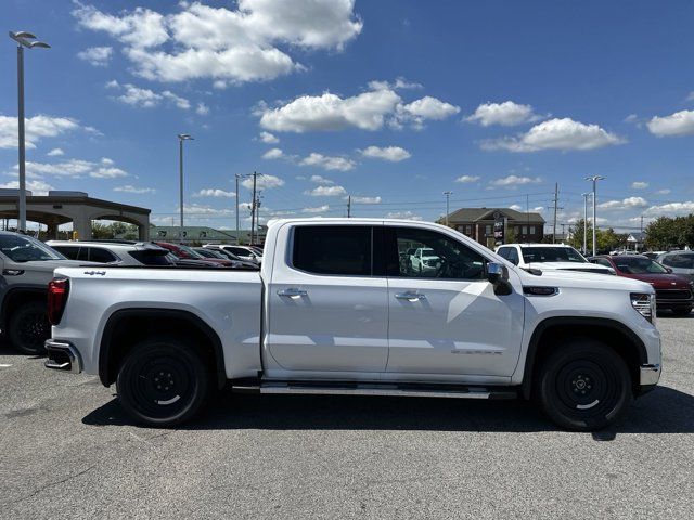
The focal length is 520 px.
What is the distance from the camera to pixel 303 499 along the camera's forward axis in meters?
3.39

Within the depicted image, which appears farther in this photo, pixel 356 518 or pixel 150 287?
pixel 150 287

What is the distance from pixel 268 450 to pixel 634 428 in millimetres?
3311

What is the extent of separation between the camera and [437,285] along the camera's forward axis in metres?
4.58

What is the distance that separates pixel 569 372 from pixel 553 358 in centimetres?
20

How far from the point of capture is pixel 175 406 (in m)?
4.71

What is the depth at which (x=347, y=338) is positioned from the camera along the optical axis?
14.9 feet

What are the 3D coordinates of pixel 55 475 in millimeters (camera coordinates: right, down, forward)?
(-2107, 1558, 3756)

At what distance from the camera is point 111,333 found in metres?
4.63

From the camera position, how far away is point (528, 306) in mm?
4551

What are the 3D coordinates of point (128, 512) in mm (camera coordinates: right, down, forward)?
(-1361, 1577, 3232)

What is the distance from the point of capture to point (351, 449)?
4219mm

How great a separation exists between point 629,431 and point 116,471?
432 cm

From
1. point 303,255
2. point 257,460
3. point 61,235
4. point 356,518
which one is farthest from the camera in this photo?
point 61,235

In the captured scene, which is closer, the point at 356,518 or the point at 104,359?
the point at 356,518

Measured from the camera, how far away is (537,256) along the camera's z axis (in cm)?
1326

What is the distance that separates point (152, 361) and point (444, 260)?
2807mm

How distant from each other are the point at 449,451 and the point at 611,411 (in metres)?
1.59

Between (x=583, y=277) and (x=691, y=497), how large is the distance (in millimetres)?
1908

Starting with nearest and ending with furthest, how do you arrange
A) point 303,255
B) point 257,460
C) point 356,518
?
point 356,518 < point 257,460 < point 303,255

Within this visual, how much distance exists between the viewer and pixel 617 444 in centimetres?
437

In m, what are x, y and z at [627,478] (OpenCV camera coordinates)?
(2.01, 1.57, 3.72)
